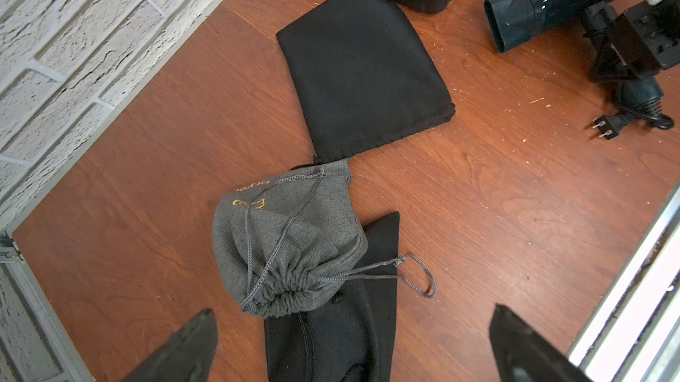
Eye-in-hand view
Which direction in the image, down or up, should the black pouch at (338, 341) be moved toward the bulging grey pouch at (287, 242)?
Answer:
Up.
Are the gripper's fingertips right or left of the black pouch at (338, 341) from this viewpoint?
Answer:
Right.
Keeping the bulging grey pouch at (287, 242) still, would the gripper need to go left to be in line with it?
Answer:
Yes.
